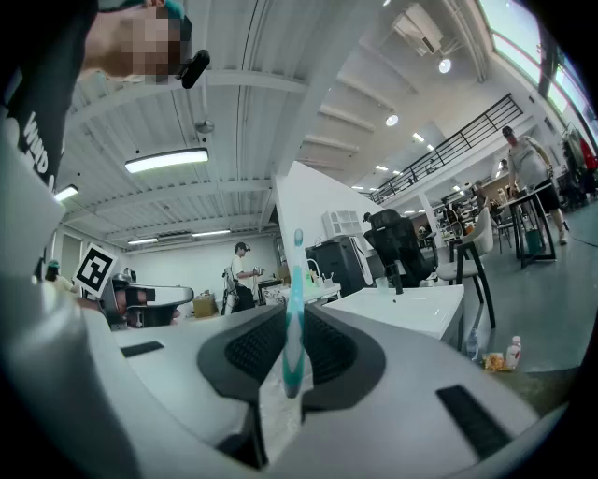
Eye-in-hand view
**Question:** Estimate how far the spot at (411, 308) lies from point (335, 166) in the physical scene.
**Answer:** 25.6 ft

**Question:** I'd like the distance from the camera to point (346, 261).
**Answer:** 5.9 ft

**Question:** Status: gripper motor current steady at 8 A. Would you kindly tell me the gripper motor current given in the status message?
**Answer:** The gripper motor current is 8 A.

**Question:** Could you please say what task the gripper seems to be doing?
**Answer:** Holding or moving a toothbrush.

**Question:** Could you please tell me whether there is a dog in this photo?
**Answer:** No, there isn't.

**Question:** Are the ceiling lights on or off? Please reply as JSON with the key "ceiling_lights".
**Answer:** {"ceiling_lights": "on"}

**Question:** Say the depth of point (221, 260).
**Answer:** 14.4 ft

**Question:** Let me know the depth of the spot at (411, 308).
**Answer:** 1.7 ft

